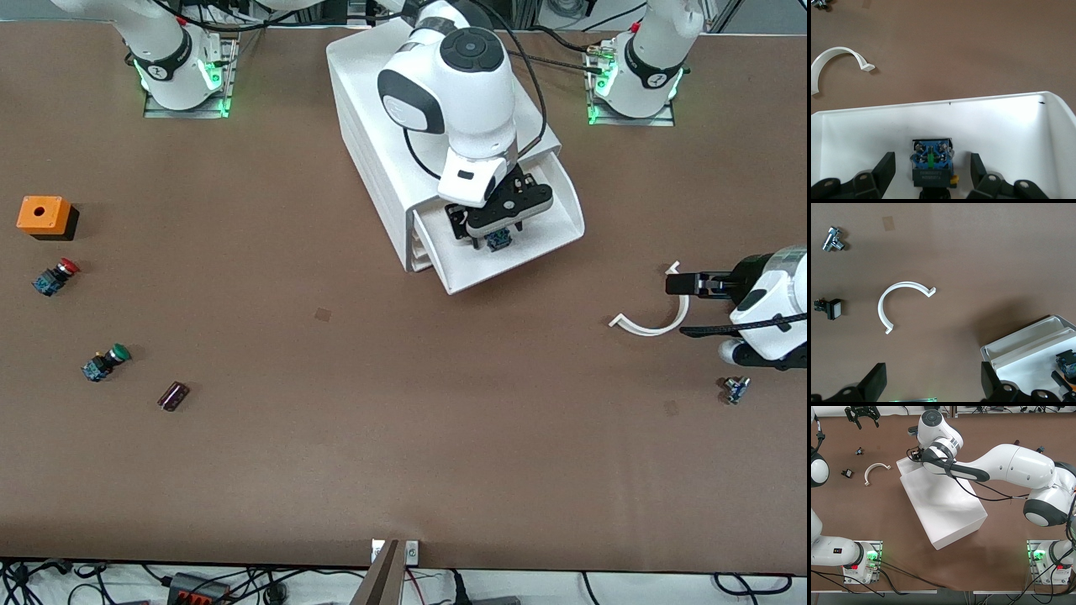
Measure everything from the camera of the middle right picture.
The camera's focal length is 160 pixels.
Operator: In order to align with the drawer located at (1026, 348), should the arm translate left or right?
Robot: right
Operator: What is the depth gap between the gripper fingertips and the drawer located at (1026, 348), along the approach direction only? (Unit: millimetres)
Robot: 292
